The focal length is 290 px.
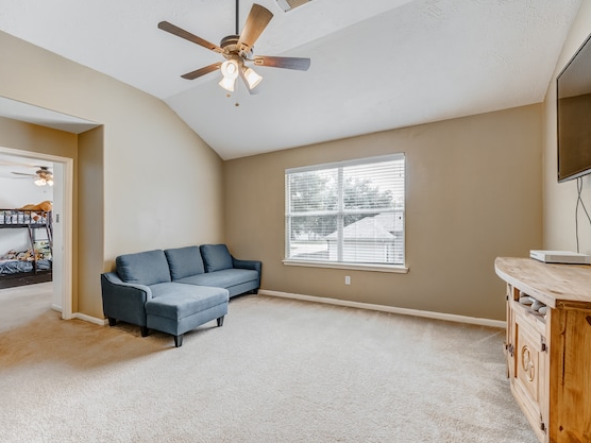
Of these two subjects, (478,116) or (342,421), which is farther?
(478,116)

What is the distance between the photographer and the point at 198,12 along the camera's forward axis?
100.0 inches

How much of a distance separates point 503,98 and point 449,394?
10.1 feet

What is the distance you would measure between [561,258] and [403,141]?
7.72 ft

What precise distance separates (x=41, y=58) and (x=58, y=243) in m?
2.29

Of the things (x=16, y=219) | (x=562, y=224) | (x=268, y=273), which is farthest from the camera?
(x=16, y=219)

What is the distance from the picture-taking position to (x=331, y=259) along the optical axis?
4.54 m

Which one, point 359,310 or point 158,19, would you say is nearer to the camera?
point 158,19

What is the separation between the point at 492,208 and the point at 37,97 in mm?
5129

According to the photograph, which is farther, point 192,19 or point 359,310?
point 359,310

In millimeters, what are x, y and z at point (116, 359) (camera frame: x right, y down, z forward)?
(-1649, 1269, 2625)

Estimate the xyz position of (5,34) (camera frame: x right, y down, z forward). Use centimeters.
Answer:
(-278, -179, 273)

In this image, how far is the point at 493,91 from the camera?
124 inches

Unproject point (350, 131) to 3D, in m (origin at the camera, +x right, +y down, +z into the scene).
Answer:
(0.78, -1.30, 4.16)

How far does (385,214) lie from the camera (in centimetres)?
407

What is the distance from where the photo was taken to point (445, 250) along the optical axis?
3.64 meters

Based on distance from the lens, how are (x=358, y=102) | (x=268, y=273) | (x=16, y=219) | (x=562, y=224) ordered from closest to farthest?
(x=562, y=224), (x=358, y=102), (x=268, y=273), (x=16, y=219)

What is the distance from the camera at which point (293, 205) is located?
4.91 m

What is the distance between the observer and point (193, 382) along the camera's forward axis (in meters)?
2.24

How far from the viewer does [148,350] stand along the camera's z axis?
2.83m

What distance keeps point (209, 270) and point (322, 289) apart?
6.17 ft

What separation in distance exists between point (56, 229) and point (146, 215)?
1.20 meters

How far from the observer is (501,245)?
3357 millimetres
